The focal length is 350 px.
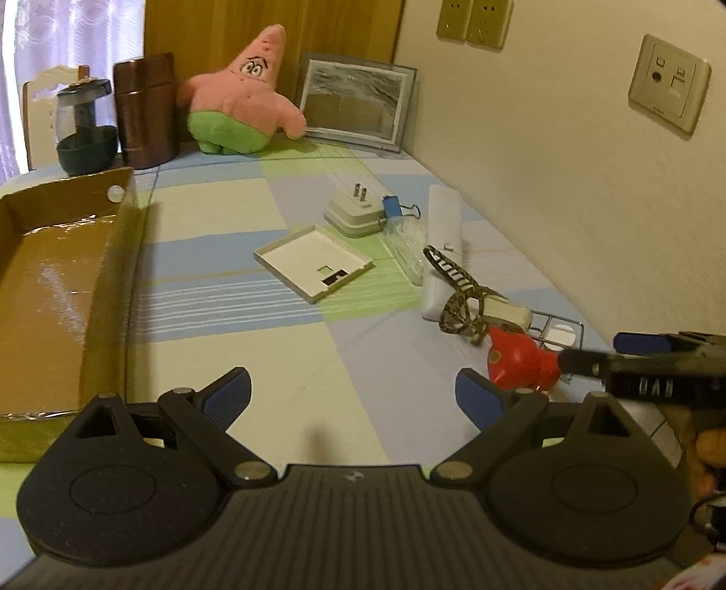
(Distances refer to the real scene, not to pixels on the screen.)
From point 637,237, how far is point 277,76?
593mm

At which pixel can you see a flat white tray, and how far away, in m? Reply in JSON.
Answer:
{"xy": [315, 262], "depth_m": 0.341}

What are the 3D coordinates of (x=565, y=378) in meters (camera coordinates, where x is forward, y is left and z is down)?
(0.274, -0.188, 0.078)

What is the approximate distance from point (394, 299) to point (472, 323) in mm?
77

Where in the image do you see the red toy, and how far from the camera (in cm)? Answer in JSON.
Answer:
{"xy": [521, 359], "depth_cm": 23.8}

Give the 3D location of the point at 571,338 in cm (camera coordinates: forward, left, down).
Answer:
(25.5, -17.7, 3.8)

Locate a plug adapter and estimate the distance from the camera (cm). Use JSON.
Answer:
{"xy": [354, 214], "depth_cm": 37.3}

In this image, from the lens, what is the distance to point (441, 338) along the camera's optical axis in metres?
0.293

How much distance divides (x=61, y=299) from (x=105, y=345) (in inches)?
5.05

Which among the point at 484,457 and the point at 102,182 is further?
the point at 102,182

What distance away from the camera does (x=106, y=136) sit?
0.411 m

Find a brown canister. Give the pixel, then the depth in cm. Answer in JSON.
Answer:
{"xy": [144, 110], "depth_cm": 40.2}

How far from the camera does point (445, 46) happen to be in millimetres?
465

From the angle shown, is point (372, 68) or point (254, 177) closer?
point (254, 177)

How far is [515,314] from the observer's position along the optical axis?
0.268 meters

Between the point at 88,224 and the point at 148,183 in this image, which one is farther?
the point at 148,183

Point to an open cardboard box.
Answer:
(40, 295)

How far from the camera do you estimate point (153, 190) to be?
0.410 metres

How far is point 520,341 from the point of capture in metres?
0.246

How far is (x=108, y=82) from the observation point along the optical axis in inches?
14.30

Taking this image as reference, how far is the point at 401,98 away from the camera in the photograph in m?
0.549

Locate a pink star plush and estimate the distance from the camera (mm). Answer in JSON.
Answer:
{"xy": [243, 96], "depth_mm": 443}

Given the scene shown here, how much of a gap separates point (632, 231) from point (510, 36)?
12.07 inches
